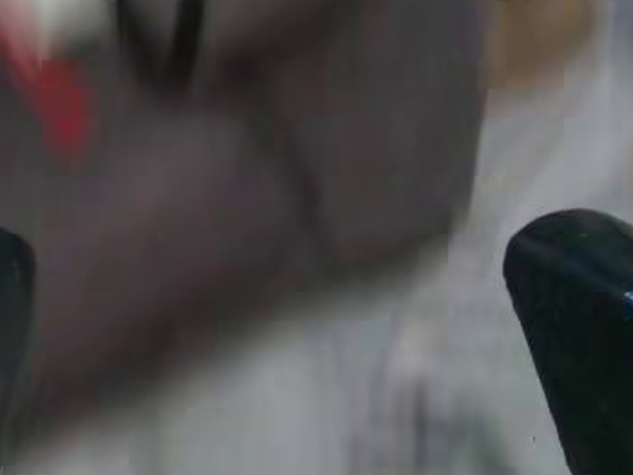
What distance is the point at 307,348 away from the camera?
0.904 metres

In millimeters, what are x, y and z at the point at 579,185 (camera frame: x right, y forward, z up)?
(314, 935, 64)

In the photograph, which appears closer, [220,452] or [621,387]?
[621,387]

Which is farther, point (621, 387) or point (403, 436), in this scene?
point (403, 436)

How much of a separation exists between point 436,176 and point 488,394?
0.241m

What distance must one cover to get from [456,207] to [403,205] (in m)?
0.073

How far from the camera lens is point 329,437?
837 mm

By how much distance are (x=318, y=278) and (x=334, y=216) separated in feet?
0.295

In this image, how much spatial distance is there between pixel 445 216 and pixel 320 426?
274mm

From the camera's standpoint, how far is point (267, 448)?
847mm

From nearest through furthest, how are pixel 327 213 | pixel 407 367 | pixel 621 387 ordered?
1. pixel 621 387
2. pixel 327 213
3. pixel 407 367

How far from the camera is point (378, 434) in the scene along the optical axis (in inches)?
32.60

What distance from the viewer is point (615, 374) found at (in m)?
0.082

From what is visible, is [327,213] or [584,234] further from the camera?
[327,213]

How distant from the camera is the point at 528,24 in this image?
0.955m

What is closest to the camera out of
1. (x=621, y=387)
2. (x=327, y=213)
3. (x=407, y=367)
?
(x=621, y=387)

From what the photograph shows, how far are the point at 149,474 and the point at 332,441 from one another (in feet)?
0.726

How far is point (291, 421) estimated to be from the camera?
0.857 m

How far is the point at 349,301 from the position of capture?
3.035 ft

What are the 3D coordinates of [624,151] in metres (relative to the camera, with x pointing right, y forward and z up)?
(0.371, 0.945, 0.106)

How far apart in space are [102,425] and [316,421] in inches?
10.82

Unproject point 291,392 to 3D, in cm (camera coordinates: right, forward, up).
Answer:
(-3.2, 87.7, -18.2)

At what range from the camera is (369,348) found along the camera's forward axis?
885mm
